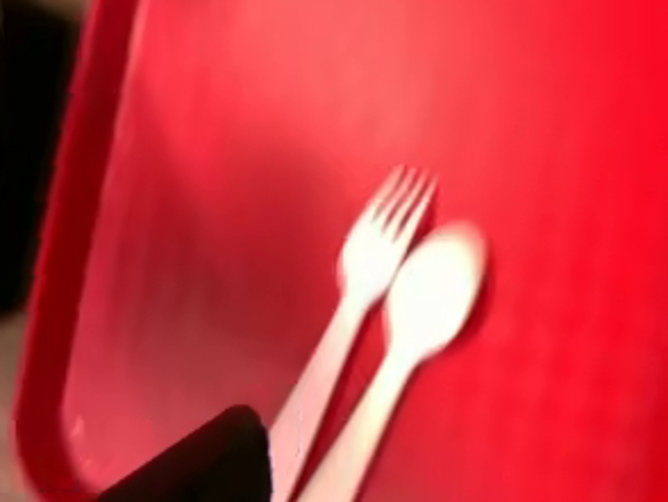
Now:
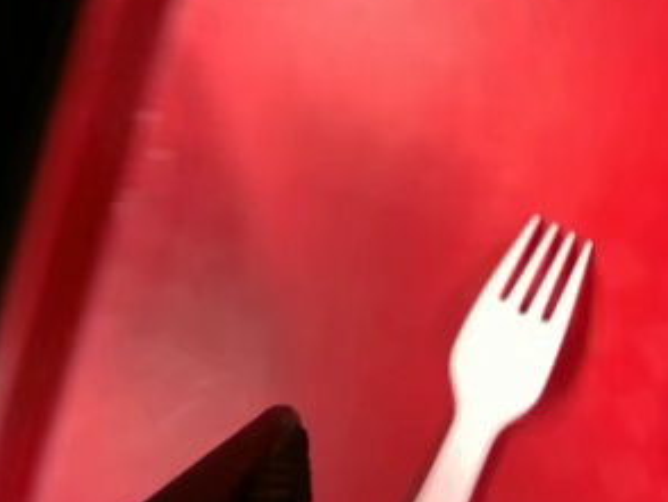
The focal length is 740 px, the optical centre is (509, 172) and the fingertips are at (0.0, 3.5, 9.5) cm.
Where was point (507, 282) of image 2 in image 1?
[377, 210]
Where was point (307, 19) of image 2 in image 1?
[213, 52]
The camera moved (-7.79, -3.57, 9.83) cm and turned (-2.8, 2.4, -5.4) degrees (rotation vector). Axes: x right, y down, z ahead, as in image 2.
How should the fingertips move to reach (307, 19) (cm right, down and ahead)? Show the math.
In image 1: (213, 52)
Lens distortion: small
Corrected for the turn = (213, 52) rotated by (2.8, -2.4, 5.4) degrees = (188, -18)
Shift in x = 188 - 307 = -119 px
Pixels from centre = 188 - 509 = -321 px
Depth = (focal length * move right - pixels from centre * move ahead) / shift = (740 * (-7.79) - (-321) * 9.83) / (-119) = (-5764.6 - (-3155.43)) / (-119) = -2609.17 / (-119) = 21.9 cm
Right of the camera = (x - centre x) * depth / focal length = (307 - 509) * 21.9 / 740 = -6.0 cm
Down from the camera = (y - centre y) * depth / focal length = (19 - 172) * 21.9 / 740 = -4.5 cm
Offset = (right, down, depth) - fingertips = (-6.0, -4.5, 21.9) - (0.0, 3.5, 9.5) = (-6.0, -8.0, 12.4) cm
Between the fingers? no
